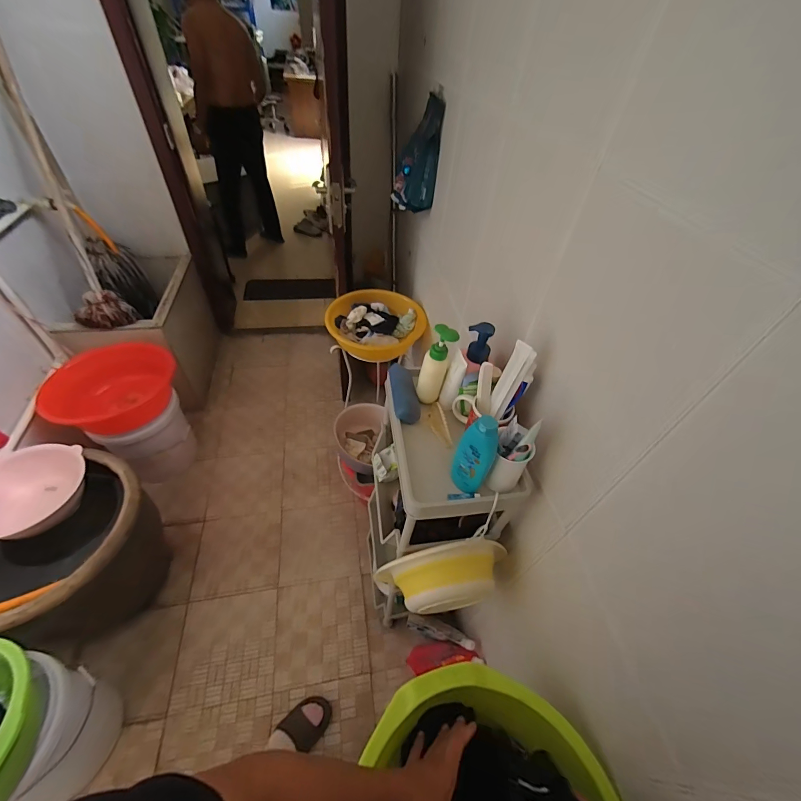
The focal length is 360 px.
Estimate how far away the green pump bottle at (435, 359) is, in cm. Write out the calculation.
Opposite edges: (449, 326), (422, 403)
True size ~ 17.6 cm
Apparent size = sqrt((449 - 422)**2 + (403 - 326)**2) = 82 px
Distance from the camera = focal length * true size / apparent size = 360 * 17.6 / 82 = 77.3 cm
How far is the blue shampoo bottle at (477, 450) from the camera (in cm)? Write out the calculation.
Opposite edges: (490, 416), (460, 492)
True size ~ 14.5 cm
Apparent size = sqrt((490 - 460)**2 + (492 - 416)**2) = 82 px
Distance from the camera = focal length * true size / apparent size = 360 * 14.5 / 82 = 63.7 cm
